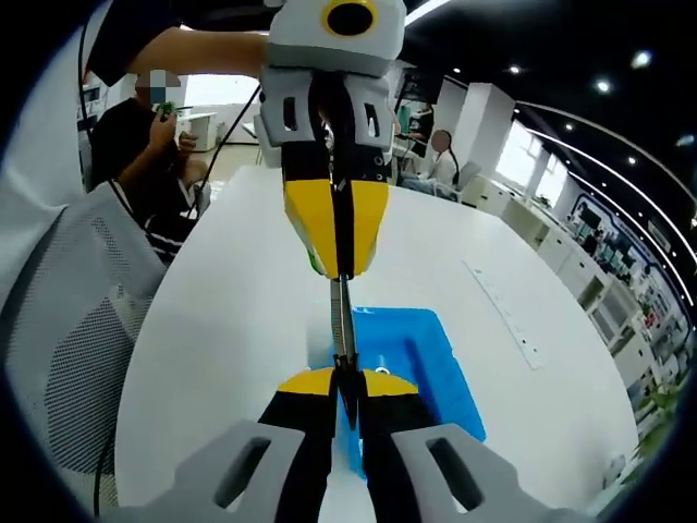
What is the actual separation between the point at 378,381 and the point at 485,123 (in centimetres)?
443.0

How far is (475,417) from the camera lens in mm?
159

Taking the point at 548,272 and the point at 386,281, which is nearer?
the point at 386,281

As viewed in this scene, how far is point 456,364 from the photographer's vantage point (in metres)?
0.20

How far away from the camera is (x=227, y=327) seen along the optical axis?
0.23 metres

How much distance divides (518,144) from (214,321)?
566.5 cm

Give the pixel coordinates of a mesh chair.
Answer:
(65, 328)

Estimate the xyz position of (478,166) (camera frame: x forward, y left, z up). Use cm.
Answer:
(203.4, -138.1, 107.9)

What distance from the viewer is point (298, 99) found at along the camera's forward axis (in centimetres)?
10.1

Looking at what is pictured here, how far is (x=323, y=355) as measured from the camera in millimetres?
240

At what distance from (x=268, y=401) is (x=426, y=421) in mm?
176

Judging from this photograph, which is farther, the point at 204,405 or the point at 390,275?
the point at 390,275

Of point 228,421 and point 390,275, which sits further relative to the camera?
point 390,275

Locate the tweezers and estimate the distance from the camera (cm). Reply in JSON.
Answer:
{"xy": [343, 320], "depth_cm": 11.4}

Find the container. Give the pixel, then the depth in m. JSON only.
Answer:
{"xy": [419, 349], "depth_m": 0.265}

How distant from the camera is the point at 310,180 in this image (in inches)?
3.92

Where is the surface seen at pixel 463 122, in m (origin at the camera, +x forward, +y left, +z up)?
(3.273, -2.088, 2.655)

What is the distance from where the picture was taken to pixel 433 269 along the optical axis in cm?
43.3

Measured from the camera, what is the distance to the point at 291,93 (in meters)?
0.10

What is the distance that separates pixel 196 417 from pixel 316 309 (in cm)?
19.5
